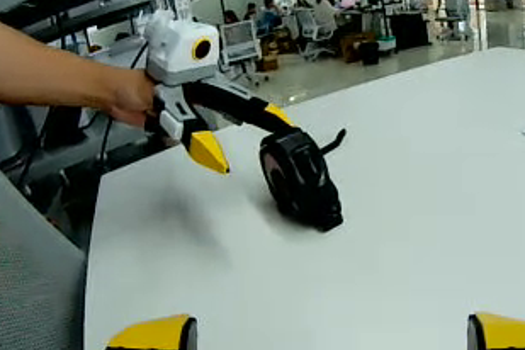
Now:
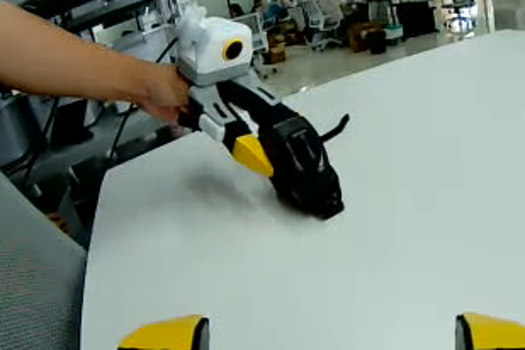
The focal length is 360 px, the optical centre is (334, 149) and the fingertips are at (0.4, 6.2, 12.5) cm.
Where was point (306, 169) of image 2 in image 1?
[308, 182]
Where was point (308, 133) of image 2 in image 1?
[311, 148]
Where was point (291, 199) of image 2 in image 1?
[291, 211]
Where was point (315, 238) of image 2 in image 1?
[313, 250]
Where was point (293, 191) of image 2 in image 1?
[293, 203]
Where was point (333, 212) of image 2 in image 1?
[332, 225]
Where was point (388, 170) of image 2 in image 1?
[384, 185]
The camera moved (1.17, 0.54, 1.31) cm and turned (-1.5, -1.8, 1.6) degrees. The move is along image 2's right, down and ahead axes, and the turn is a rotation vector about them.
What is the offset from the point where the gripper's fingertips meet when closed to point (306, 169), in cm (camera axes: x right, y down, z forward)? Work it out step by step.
Same point in image 1: (308, 182)
Lens distortion: small
Corrected for the turn = (308, 182) rotated by (1.5, 1.8, -1.6) degrees = (320, 173)
Shift in x = 320 - 306 = 14 px
Pixels from centre = 320 - 334 = -14 px
Depth = (focal length * move right - pixels from centre * move ahead) / shift = (360 * 1.17 - (-14) * 1.31) / 14 = (421.2 - (-18.34)) / 14 = 439.54 / 14 = 31.4 cm
Right of the camera = (x - centre x) * depth / focal length = (306 - 334) * 31.4 / 360 = -2.4 cm
Down from the camera = (y - centre y) * depth / focal length = (169 - 149) * 31.4 / 360 = 1.7 cm
Offset = (right, down, depth) - fingertips = (-2.4, 1.7, 31.4) - (0.4, 6.2, 12.5) = (-2.8, -4.5, 18.9) cm
Between the fingers? no
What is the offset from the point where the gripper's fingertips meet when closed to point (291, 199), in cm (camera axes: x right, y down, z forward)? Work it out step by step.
Same point in image 1: (291, 211)
Lens distortion: small
Corrected for the turn = (291, 211) rotated by (1.5, 1.8, -1.6) degrees = (304, 202)
Shift in x = 304 - 291 = 13 px
Pixels from centre = 304 - 334 = -30 px
Depth = (focal length * move right - pixels from centre * move ahead) / shift = (360 * 1.17 - (-30) * 1.31) / 13 = (421.2 - (-39.3)) / 13 = 460.5 / 13 = 35.4 cm
Right of the camera = (x - centre x) * depth / focal length = (291 - 334) * 35.4 / 360 = -4.2 cm
Down from the camera = (y - centre y) * depth / focal length = (199 - 149) * 35.4 / 360 = 4.9 cm
Offset = (right, down, depth) - fingertips = (-4.2, 4.9, 35.4) - (0.4, 6.2, 12.5) = (-4.6, -1.3, 22.9) cm
Between the fingers? no
